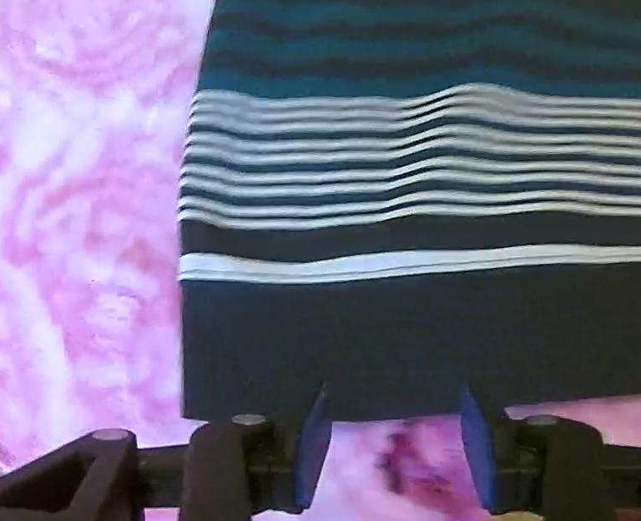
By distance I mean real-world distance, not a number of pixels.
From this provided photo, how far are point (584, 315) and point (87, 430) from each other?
219mm

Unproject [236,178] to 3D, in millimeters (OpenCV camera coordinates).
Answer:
(-38, -36, 278)

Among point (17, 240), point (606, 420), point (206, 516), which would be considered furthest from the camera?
point (17, 240)

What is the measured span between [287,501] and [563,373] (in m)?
0.181

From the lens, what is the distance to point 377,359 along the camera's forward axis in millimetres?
255

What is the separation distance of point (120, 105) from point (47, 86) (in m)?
0.049

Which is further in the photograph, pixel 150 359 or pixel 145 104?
pixel 145 104

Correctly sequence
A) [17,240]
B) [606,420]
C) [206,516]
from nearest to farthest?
[206,516] < [606,420] < [17,240]

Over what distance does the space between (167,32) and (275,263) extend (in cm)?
14.6

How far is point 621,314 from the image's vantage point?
252 mm

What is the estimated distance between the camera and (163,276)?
273 millimetres

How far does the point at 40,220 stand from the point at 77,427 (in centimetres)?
10.0

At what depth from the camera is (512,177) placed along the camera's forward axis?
271mm

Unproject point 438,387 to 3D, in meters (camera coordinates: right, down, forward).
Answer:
(0.047, 0.052, 0.250)

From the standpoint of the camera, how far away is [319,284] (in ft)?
0.866

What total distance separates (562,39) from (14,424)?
12.84 inches

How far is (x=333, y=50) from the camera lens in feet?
0.987

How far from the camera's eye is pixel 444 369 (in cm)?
25.2

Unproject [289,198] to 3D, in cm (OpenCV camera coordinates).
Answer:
(-1.4, -2.7, 27.5)

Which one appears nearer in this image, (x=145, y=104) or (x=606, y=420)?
(x=606, y=420)

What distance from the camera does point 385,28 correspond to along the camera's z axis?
303 mm

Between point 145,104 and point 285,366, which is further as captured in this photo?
point 145,104

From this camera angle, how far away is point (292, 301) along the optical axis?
0.862ft
